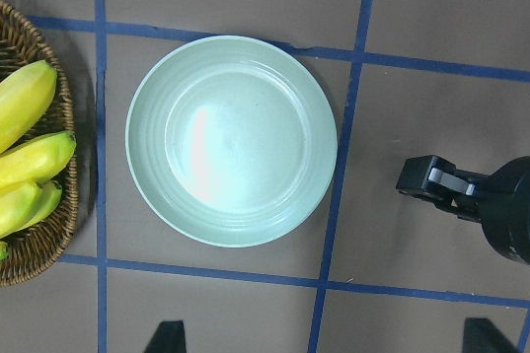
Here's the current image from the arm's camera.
Shift the hand to face the plate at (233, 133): how much over and up or down (millimeters)?
Go 73 millimetres left and 58 millimetres up.

How much farther forward along the tool axis is the plate than the fingertips (millimeters)?
302 millimetres more.

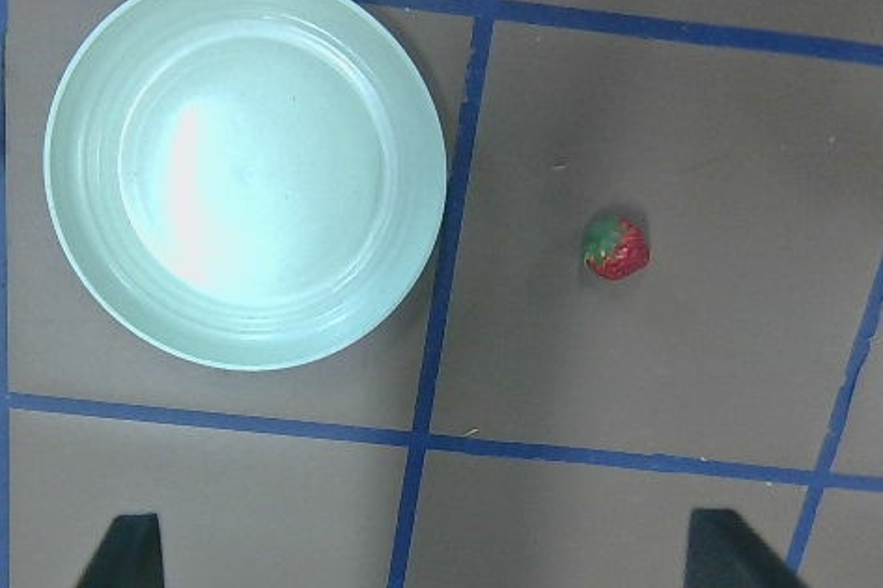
Shift the hand to face the red strawberry: how much over and up or down (millimeters)?
Go 109 millimetres right and 16 millimetres up.

How much farther forward along the tool axis is the red strawberry than the fingertips (millimeters)?
292 millimetres more.

